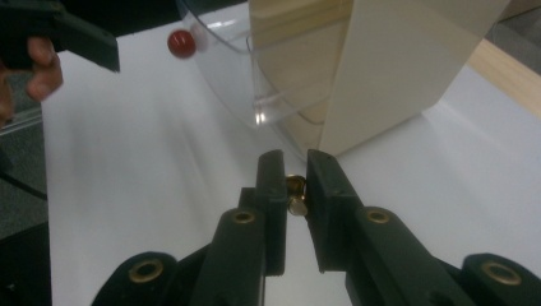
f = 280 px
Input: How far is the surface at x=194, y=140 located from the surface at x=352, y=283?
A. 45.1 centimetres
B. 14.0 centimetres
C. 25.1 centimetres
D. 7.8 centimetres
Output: C
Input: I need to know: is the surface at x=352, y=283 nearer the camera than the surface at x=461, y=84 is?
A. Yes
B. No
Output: A
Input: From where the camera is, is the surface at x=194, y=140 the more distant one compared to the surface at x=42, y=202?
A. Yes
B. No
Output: B
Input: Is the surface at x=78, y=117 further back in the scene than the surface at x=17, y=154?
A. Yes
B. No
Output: B
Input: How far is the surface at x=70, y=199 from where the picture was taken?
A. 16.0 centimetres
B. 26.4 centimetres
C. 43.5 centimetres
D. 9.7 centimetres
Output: B
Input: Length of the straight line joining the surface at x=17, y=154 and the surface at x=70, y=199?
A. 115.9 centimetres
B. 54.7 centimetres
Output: A
